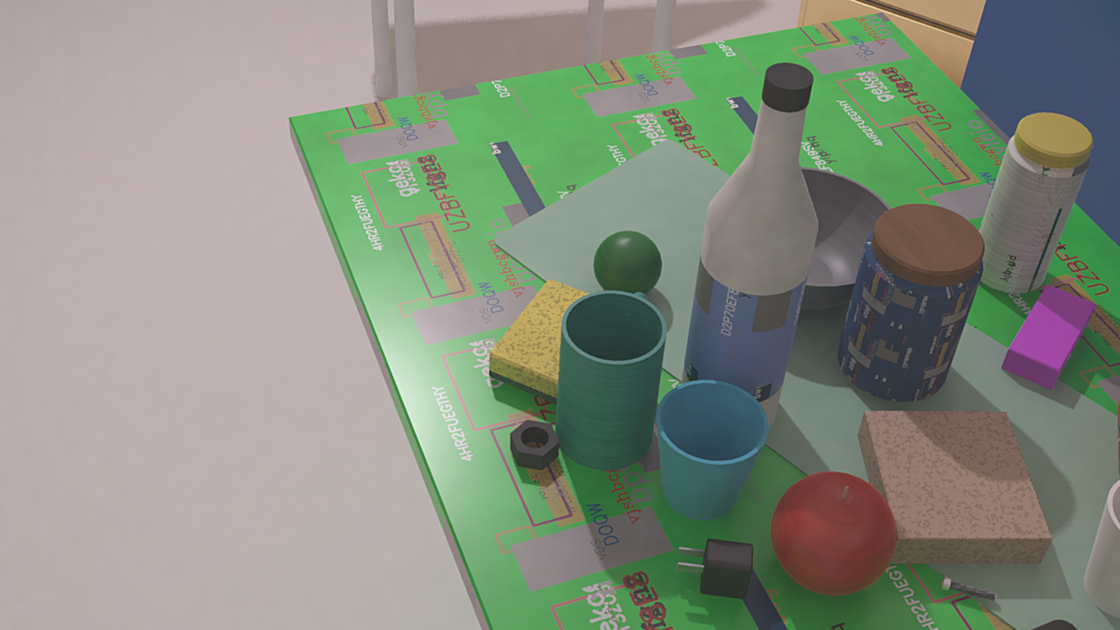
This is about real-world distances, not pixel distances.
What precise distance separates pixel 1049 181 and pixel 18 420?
137.3cm

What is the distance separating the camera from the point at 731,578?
903mm

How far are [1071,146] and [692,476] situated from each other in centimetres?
41.6

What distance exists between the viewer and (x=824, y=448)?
1.020 metres

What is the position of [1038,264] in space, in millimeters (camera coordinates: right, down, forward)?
(400, -42, 1129)

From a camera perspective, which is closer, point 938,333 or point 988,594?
point 988,594

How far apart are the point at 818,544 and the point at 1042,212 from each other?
1.254ft

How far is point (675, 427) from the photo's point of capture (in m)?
0.973

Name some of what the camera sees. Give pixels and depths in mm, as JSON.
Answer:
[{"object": "jar", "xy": [1033, 200], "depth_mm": 1083}, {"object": "block", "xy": [1048, 336], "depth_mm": 1084}]

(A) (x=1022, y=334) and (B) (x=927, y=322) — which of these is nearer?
(B) (x=927, y=322)

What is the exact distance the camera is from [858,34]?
144.8cm

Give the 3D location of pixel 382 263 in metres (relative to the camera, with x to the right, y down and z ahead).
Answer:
(-0.151, -0.044, 1.152)

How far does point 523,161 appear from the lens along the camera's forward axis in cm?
126.4

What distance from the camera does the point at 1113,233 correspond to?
1430 millimetres

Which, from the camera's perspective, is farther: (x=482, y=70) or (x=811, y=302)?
(x=482, y=70)

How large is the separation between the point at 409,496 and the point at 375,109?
2.051 ft

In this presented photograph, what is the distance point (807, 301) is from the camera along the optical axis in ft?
3.541

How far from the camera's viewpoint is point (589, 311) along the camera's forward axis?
978 mm
